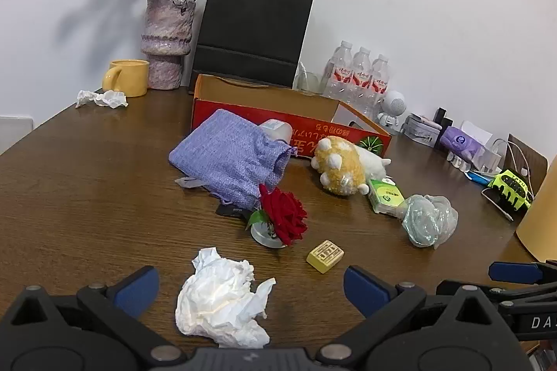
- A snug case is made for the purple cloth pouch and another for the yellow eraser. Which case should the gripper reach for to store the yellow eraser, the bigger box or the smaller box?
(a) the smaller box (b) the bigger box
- a
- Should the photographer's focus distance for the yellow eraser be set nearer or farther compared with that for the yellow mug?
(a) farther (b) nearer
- b
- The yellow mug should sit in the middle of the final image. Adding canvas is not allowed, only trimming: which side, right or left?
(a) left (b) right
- b
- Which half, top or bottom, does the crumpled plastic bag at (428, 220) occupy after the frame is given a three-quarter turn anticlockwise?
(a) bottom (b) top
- a
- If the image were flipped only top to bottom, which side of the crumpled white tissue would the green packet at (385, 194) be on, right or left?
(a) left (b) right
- b
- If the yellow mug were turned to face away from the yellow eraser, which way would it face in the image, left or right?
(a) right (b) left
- b
